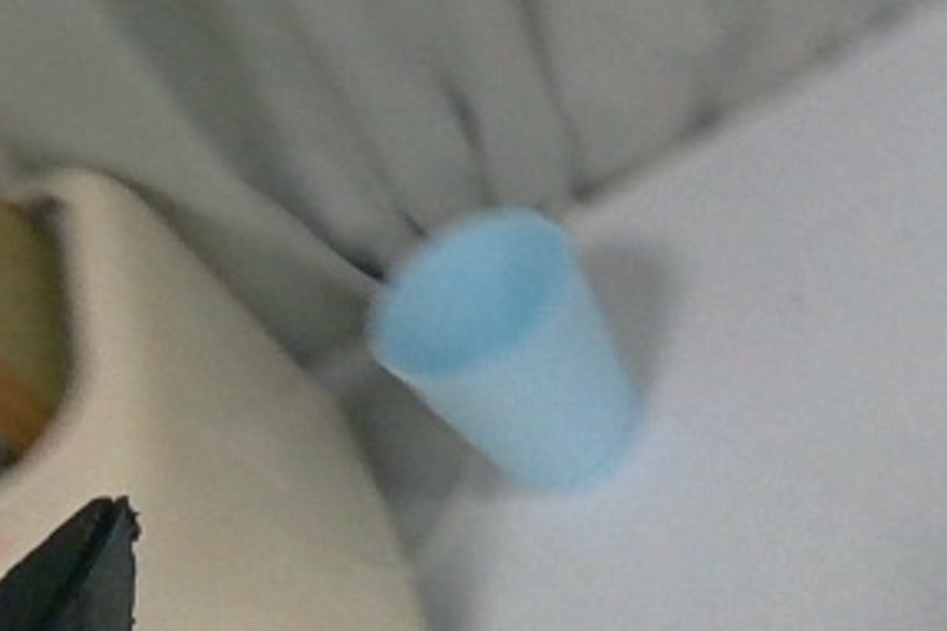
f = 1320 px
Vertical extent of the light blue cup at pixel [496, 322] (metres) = 0.084
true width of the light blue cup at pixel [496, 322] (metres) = 0.066
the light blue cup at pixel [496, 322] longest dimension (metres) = 0.107
